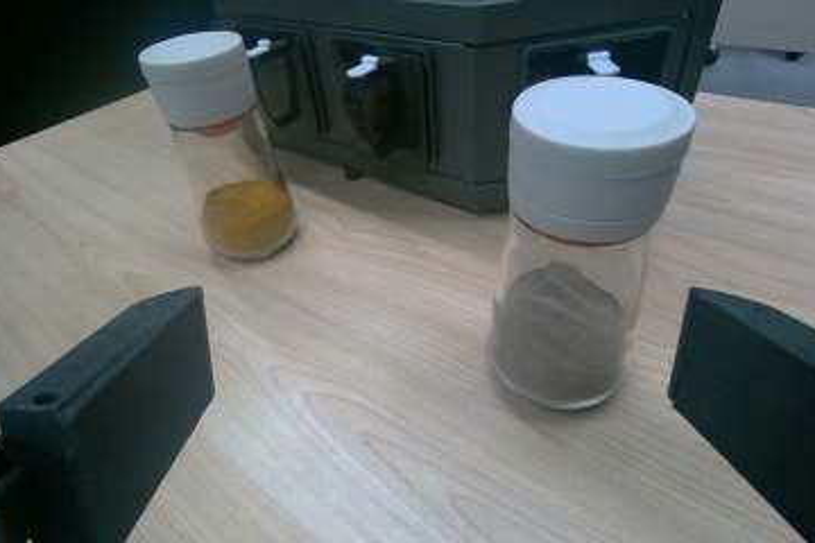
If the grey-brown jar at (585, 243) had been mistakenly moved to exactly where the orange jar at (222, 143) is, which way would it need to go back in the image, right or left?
right
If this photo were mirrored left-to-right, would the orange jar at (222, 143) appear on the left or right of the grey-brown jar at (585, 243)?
right
